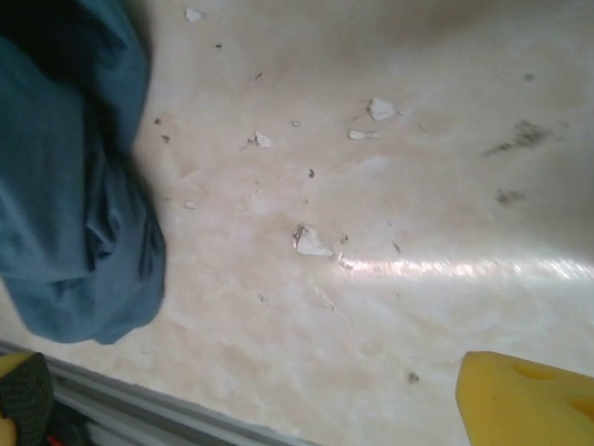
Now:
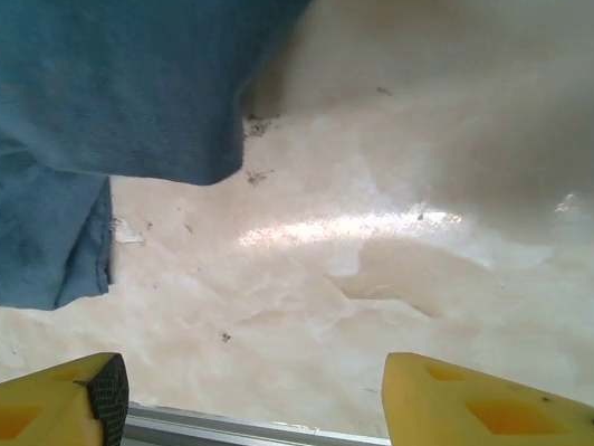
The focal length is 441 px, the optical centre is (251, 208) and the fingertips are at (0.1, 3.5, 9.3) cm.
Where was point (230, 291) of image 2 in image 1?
[434, 325]
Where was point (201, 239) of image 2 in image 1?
[412, 261]
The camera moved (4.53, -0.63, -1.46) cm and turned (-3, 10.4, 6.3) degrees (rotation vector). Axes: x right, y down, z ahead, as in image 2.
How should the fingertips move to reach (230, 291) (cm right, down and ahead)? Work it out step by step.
Same point in image 1: (434, 325)
Lens distortion: small
Without the rotation = (434, 325) rotated by (3, -10.4, -6.3) degrees = (354, 280)
Parallax in x = 354 - 230 = 124 px
Pixels from centre = 354 - 251 = 103 px
Depth = (focal length * move right - pixels from centre * move ahead) / parallax = (441 * 4.53 - 103 * (-1.46)) / 124 = (1997.73 - (-150.38)) / 124 = 2148.11 / 124 = 17.3 cm
Right of the camera = (x - centre x) * depth / focal length = (230 - 251) * 17.3 / 441 = -0.8 cm
Down from the camera = (y - centre y) * depth / focal length = (291 - 208) * 17.3 / 441 = 3.3 cm
Offset = (right, down, depth) - fingertips = (-0.8, 3.3, 17.3) - (0.1, 3.5, 9.3) = (-0.9, -0.2, 8.0) cm
Is that point where the fingertips would close? no
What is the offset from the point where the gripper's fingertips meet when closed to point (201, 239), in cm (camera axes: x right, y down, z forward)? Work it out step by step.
Same point in image 1: (412, 261)
Lens distortion: small
Without the rotation = (412, 261) rotated by (3, -10.4, -6.3) degrees = (329, 223)
Parallax in x = 329 - 201 = 128 px
Pixels from centre = 329 - 251 = 78 px
Depth = (focal length * move right - pixels from centre * move ahead) / parallax = (441 * 4.53 - 78 * (-1.46)) / 128 = (1997.73 - (-113.88)) / 128 = 2111.61 / 128 = 16.5 cm
Right of the camera = (x - centre x) * depth / focal length = (201 - 251) * 16.5 / 441 = -1.9 cm
Down from the camera = (y - centre y) * depth / focal length = (239 - 208) * 16.5 / 441 = 1.2 cm
Offset = (right, down, depth) - fingertips = (-1.9, 1.2, 16.5) - (0.1, 3.5, 9.3) = (-2.0, -2.3, 7.2) cm
Is that point where the fingertips would close? no
